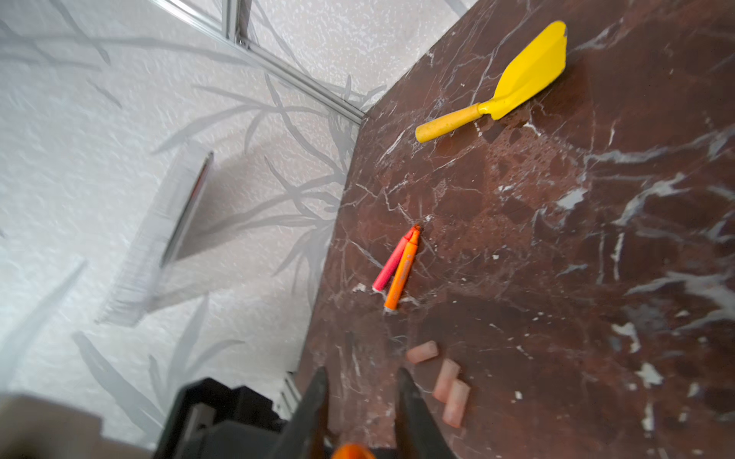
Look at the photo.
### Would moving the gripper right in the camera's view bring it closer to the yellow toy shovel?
yes

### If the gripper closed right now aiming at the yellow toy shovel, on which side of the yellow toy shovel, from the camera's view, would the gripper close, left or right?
left

